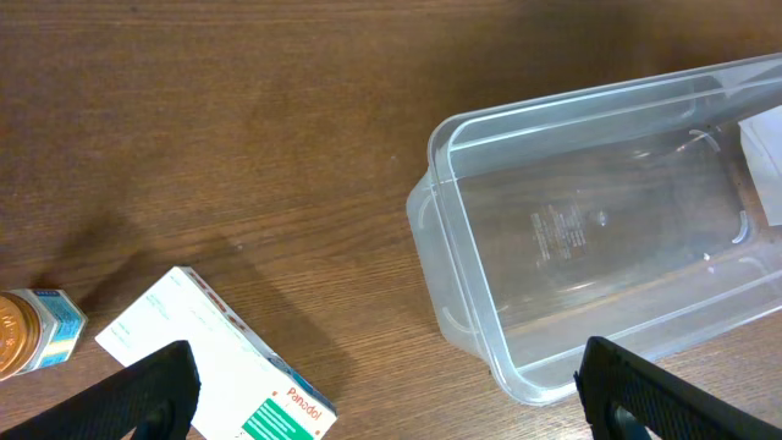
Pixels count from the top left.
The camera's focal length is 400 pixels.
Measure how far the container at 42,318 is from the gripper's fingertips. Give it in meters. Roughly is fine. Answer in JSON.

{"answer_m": 0.19}

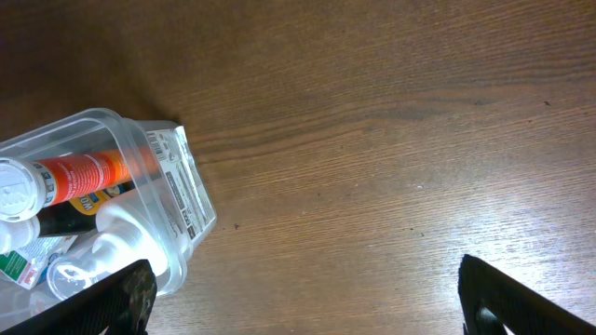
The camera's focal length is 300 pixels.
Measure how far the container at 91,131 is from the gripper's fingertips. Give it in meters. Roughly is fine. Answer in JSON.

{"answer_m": 0.18}

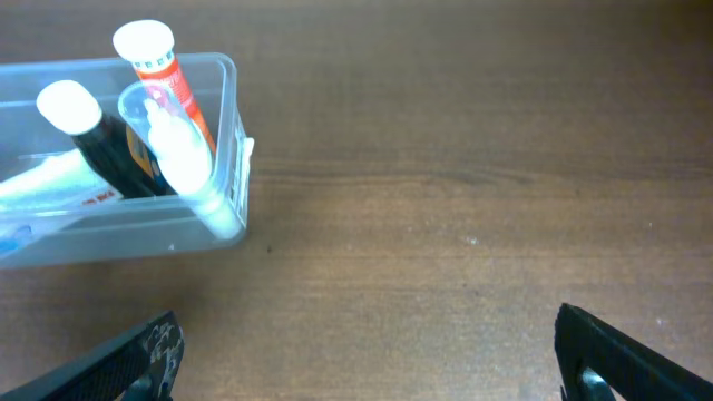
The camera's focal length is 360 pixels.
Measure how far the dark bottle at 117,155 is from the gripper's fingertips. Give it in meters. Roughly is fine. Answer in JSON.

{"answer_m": 0.26}

